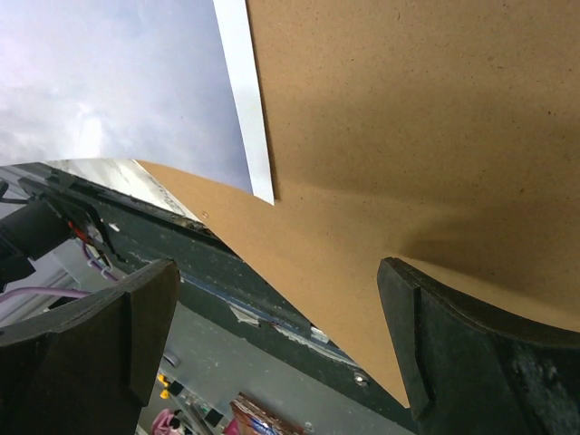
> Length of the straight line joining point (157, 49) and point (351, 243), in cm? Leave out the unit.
13.3
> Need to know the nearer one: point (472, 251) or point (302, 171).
point (472, 251)
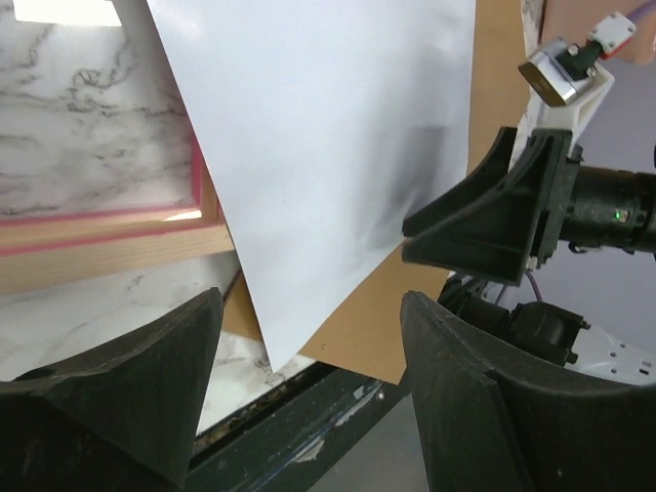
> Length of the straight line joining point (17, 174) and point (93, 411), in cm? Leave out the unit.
11.4
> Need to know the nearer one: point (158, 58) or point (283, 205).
point (158, 58)
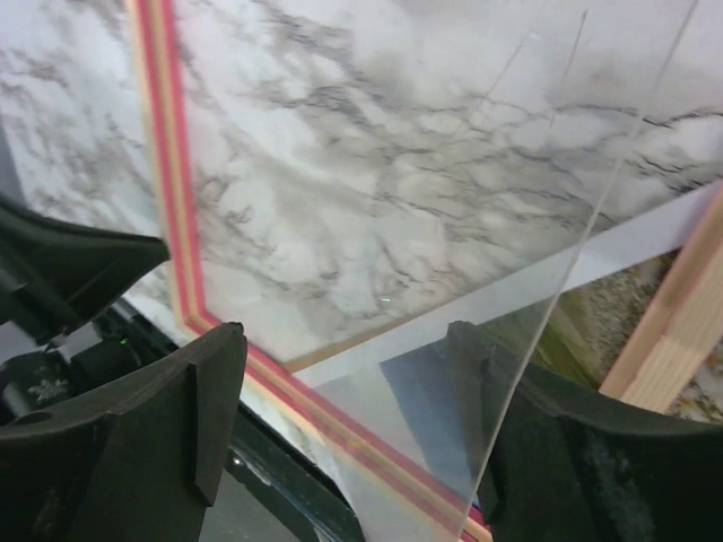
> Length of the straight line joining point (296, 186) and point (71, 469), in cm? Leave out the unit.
21.7
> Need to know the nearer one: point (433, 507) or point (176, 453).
point (176, 453)
